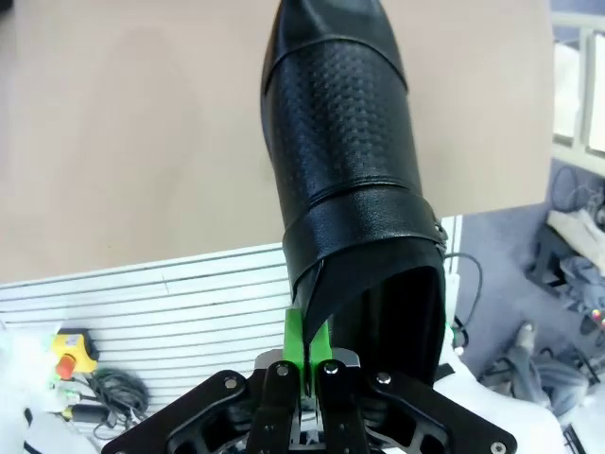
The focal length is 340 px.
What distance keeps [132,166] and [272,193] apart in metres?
0.158

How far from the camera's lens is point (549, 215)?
1449mm

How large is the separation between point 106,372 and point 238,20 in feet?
2.394

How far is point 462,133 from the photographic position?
36.0cm

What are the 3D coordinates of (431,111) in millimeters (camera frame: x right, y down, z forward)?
(144, -137, 346)

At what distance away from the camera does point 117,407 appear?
652 millimetres

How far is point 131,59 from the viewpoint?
28.7 centimetres

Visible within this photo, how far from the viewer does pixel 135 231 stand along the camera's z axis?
367 mm

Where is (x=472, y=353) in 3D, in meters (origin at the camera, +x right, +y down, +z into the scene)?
(1.051, 0.737, 1.850)

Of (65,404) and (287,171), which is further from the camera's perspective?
(65,404)

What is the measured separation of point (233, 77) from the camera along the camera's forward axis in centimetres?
31.1

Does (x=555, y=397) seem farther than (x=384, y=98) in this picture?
Yes

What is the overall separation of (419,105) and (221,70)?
0.695 ft

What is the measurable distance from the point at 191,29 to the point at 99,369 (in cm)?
70.4

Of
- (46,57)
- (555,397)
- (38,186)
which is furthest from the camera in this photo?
(555,397)

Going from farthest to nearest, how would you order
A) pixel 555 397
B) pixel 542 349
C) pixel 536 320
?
pixel 542 349 > pixel 536 320 > pixel 555 397

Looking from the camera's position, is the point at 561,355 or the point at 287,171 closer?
the point at 287,171

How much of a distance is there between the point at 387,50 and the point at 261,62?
20.8 cm

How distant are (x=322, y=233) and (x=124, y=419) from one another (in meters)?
0.840

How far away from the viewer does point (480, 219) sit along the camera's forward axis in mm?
1448

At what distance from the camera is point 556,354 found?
2.075 m

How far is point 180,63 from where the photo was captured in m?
0.298

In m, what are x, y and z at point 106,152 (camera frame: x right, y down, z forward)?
(-0.214, -0.089, 0.325)
